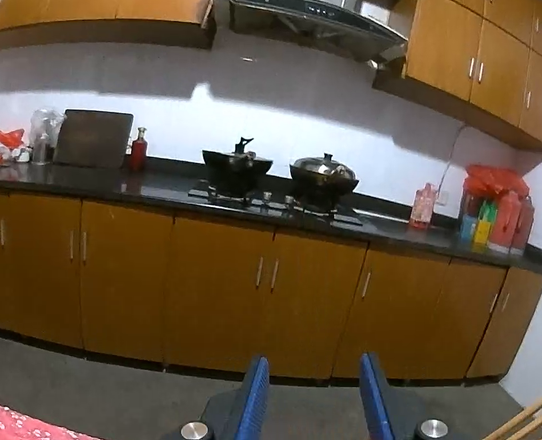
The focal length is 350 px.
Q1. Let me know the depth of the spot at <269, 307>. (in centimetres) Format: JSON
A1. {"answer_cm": 137.4}

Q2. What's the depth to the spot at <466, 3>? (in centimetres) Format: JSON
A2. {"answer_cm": 137.9}

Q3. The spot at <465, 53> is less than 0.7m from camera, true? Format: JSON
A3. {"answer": false}

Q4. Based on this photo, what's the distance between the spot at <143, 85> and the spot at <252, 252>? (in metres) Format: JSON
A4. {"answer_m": 1.107}

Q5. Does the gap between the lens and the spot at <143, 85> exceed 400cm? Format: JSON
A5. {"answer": false}

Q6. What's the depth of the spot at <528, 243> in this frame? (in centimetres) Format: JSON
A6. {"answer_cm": 173.4}

